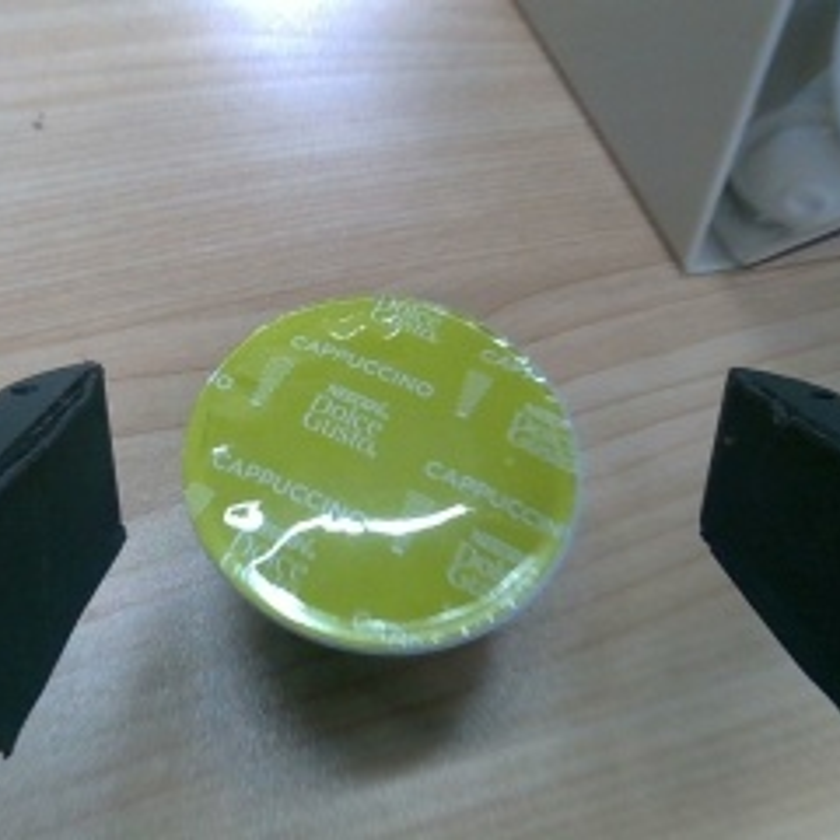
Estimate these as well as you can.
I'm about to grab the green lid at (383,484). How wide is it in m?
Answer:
About 0.052 meters.
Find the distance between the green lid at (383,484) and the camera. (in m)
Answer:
About 0.100 meters.
